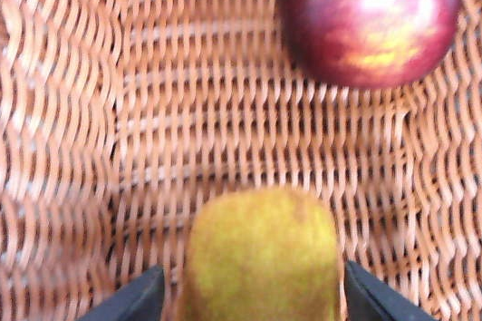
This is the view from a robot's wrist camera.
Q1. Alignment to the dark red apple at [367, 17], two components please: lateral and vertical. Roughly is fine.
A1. Right by 37mm, up by 72mm.

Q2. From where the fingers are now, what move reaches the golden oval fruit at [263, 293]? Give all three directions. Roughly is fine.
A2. Right by 1mm, down by 2mm, back by 6mm.

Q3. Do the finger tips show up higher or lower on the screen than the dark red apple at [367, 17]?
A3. Lower.

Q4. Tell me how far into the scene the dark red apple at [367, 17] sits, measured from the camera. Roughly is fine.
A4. 141mm.

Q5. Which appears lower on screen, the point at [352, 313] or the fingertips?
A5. The point at [352, 313].

